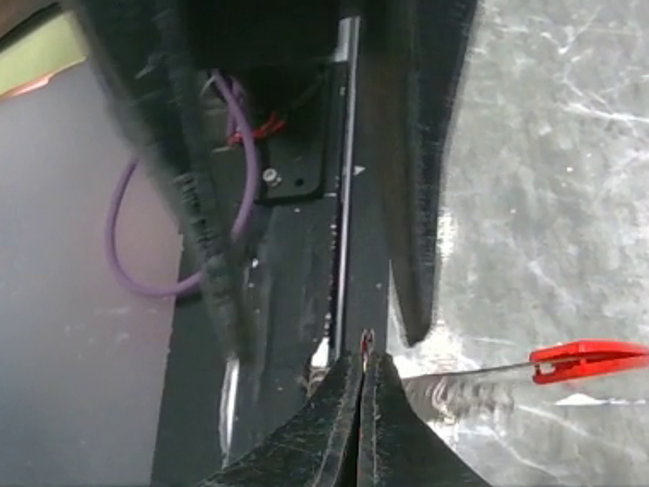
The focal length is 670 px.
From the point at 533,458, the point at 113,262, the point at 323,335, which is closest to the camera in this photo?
the point at 533,458

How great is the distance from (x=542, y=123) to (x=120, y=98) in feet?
1.218

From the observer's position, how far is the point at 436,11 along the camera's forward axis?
4.79 inches

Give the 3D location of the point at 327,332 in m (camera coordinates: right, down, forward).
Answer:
(0.002, 0.058, 0.438)

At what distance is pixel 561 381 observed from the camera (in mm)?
369

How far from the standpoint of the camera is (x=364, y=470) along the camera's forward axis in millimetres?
82

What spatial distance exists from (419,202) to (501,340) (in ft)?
0.912

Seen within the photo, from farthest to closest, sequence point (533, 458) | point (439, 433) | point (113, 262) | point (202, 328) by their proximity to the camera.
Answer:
point (113, 262) → point (202, 328) → point (439, 433) → point (533, 458)

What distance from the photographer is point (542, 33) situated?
46.9cm

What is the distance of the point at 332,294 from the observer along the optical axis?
1.472 ft

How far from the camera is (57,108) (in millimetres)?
622

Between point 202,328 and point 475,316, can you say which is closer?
point 475,316

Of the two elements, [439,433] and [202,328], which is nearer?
[439,433]

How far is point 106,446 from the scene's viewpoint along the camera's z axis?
0.462m

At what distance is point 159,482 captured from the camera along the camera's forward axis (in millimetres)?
435

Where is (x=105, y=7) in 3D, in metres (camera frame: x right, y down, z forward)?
(-0.035, -0.038, 0.114)

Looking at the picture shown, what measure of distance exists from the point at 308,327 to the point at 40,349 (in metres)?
0.216

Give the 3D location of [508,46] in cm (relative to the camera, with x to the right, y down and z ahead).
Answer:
(13.1, -14.0, 47.6)

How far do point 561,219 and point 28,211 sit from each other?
1.409 feet

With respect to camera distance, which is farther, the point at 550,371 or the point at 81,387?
the point at 81,387

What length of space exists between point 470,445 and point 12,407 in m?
0.338

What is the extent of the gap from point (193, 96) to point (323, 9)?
0.178 feet

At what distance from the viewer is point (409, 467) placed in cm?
8.2
